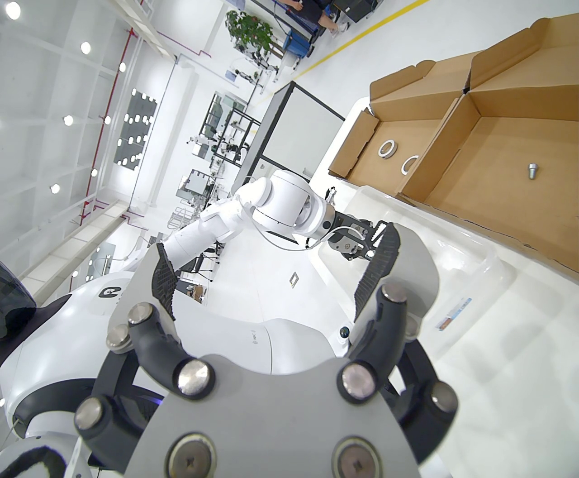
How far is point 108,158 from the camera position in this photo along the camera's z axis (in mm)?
5391

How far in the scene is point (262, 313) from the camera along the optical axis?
2583 mm

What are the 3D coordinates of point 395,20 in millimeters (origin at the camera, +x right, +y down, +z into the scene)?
(1244, -2208, 2020)

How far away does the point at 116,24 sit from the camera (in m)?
4.170

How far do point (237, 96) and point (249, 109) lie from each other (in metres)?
0.430

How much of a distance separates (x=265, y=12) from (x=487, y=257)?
4.466 m

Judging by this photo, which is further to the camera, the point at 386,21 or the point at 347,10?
the point at 347,10

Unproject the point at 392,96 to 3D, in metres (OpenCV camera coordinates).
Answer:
(0.320, -0.376, 0.564)

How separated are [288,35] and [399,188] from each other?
4073 mm

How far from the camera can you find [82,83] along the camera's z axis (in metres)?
4.058

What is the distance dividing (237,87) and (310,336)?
583.6 cm

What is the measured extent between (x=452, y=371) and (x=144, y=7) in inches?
272.99

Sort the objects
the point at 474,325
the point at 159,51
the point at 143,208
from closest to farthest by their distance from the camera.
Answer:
1. the point at 474,325
2. the point at 159,51
3. the point at 143,208

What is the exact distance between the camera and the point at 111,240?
564.3 centimetres

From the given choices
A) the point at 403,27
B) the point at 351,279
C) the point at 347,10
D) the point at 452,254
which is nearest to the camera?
the point at 452,254

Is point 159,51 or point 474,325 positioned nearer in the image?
point 474,325

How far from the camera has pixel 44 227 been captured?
4419 millimetres

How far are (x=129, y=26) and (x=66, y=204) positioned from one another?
14.281 ft

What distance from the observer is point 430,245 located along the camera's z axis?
0.394m

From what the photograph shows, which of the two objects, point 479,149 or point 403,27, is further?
point 403,27

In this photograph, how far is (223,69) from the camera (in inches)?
188.19

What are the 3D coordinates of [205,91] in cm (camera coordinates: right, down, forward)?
(-166.7, -334.9, 498.4)

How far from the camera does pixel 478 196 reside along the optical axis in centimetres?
34.5
